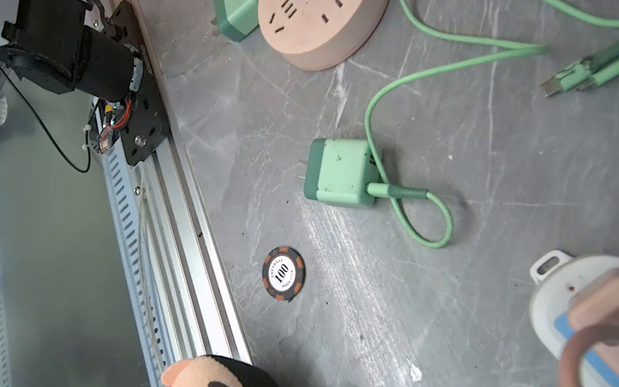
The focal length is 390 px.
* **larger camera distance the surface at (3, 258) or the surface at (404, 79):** surface at (3, 258)
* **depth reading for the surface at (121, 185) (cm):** 44
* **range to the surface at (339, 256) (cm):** 28
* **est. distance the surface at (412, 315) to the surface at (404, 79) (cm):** 15
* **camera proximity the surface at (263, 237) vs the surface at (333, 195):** surface at (333, 195)
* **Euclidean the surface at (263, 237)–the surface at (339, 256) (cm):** 7
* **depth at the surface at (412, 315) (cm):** 25
